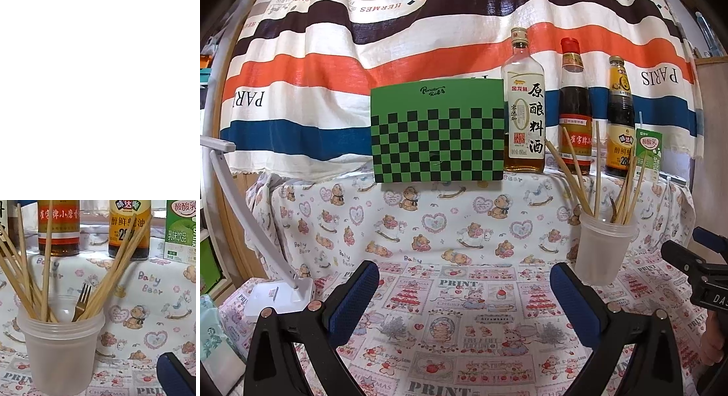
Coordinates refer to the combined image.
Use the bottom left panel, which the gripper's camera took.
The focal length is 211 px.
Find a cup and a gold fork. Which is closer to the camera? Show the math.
Cup: at (61, 355), depth ≈ 20.7 cm
Gold fork: at (81, 301), depth ≈ 25.3 cm
Compare the depths: 20.7 < 25.3
Closer to the camera: cup
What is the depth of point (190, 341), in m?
0.280
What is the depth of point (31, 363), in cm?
23.4
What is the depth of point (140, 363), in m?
0.292
